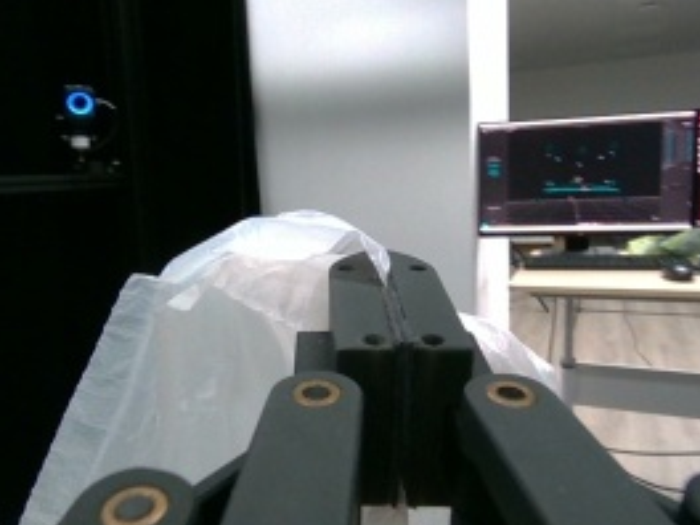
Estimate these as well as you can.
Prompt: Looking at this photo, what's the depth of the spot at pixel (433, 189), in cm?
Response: about 181.5cm

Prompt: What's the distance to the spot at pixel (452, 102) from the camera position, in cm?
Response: about 174.4cm

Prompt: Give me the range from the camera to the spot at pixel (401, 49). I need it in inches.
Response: about 69.1in

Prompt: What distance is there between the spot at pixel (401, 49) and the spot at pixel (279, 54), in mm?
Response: about 410mm

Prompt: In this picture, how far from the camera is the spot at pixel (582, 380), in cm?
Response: about 181.9cm

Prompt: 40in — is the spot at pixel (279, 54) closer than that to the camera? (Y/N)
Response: N

